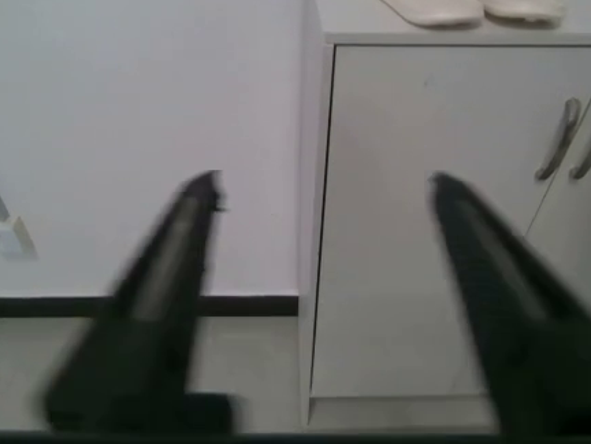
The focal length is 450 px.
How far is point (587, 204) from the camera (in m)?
0.424
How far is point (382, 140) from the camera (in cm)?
36.3
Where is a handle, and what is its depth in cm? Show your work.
Pixel: (573, 106)
Edges: (544, 180), (578, 99)
Size in pixels = √((578 - 544)² + (180 - 99)²) = 88 px
True size ≈ 7.3 cm
Distance = focal length × true size / size in pixels = 450 × 7.3 / 88 = 37.3 cm
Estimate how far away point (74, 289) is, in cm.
81.2
